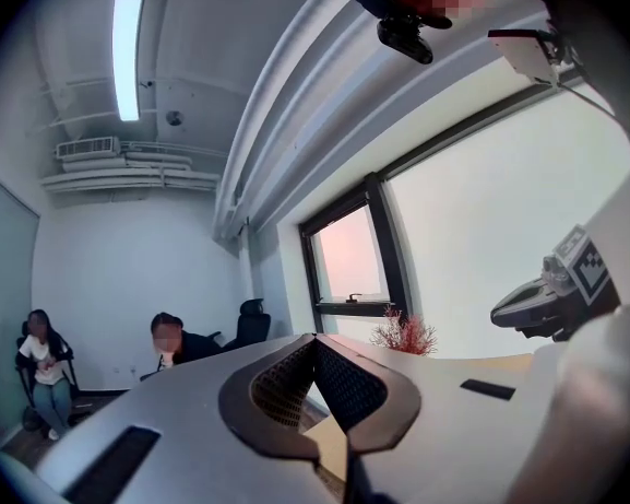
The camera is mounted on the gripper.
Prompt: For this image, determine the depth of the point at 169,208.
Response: 1.822 m

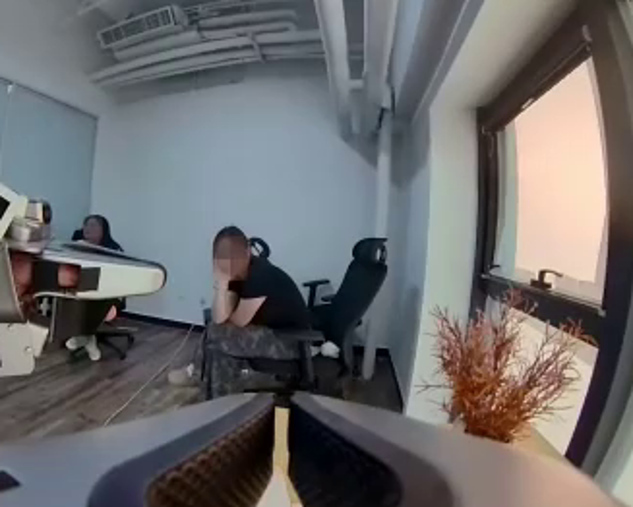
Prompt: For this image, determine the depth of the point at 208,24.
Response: 2.090 m

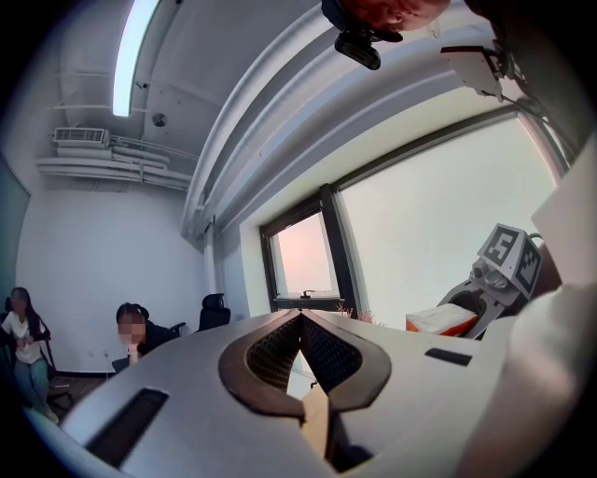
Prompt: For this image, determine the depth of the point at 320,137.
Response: 0.792 m

